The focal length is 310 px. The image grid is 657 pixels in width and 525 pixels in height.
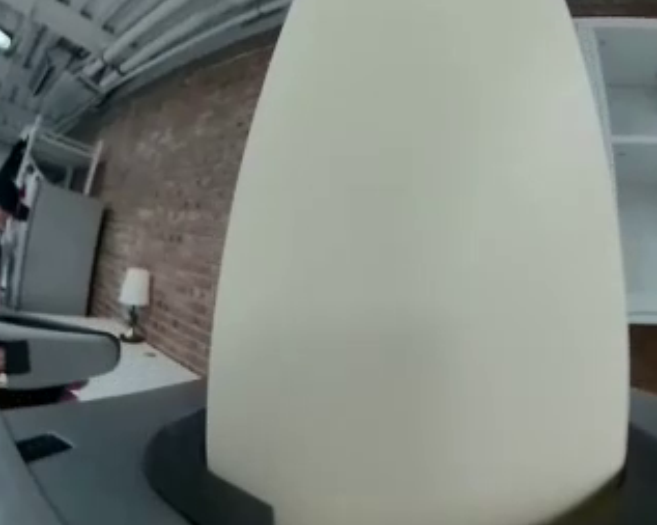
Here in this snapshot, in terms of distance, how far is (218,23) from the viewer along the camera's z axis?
4.829 ft

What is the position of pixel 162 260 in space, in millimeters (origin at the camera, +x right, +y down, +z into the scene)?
(-879, 12, 1665)

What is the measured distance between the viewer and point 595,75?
0.413 m

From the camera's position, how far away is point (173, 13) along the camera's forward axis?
148.7cm

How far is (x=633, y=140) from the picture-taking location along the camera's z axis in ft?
1.221

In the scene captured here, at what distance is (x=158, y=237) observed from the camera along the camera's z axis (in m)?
1.711

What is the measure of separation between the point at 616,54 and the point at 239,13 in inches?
68.87

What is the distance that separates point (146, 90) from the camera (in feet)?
7.222

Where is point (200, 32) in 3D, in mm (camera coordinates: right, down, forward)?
(-842, -1292, 1554)

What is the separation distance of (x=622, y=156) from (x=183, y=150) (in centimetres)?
196.0

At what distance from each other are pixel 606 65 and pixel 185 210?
1.830 meters

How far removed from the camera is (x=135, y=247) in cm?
185.3

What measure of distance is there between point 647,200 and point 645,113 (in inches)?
10.56

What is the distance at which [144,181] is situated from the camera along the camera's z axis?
6.258 ft

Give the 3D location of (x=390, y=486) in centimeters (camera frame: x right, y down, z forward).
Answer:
(0.9, 4.3, 5.5)

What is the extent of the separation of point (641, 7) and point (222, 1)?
192.6 cm

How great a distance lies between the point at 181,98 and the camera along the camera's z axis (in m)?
1.840
